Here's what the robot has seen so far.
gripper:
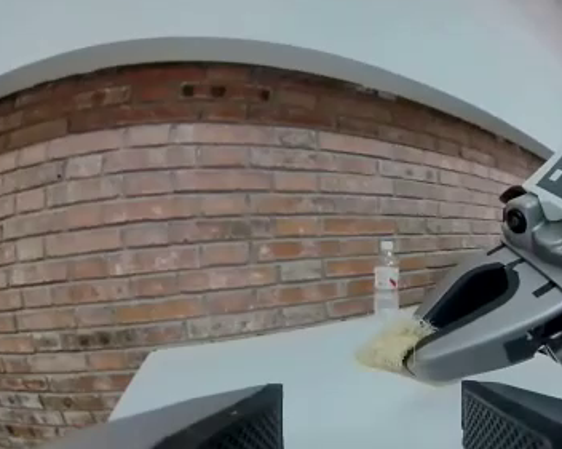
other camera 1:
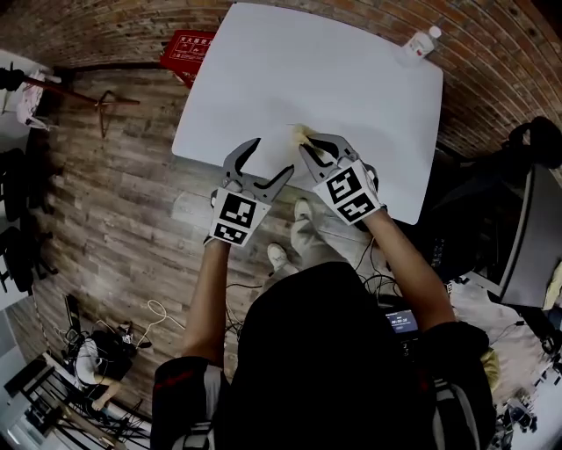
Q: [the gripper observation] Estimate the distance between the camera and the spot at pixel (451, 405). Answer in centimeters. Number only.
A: 22.7
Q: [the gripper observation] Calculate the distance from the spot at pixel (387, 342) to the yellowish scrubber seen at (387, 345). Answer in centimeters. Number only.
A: 0.2
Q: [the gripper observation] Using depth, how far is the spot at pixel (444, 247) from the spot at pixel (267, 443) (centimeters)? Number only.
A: 85.4
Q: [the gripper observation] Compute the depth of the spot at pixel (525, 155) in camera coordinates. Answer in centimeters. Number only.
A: 80.4
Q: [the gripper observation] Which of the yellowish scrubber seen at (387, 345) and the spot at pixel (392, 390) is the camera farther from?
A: spot at pixel (392, 390)
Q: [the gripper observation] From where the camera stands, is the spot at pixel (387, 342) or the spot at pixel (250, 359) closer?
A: spot at pixel (387, 342)
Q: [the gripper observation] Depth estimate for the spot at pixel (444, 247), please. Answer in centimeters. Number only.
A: 70.4
